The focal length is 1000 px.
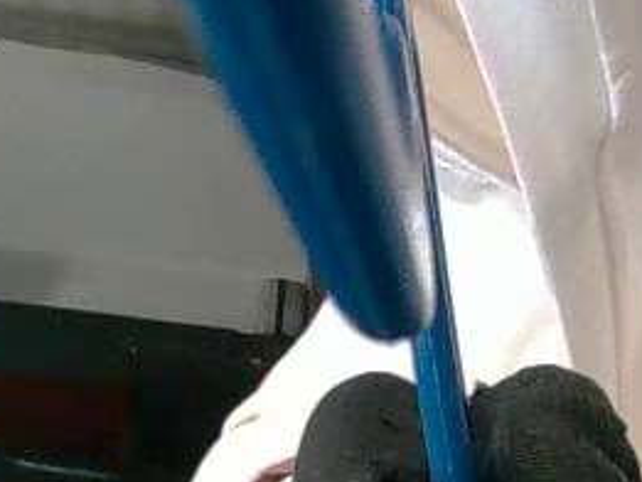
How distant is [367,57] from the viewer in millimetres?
55

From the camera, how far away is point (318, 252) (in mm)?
59

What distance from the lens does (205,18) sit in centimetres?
5.2

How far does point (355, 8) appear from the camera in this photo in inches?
2.11

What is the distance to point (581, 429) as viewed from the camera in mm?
78
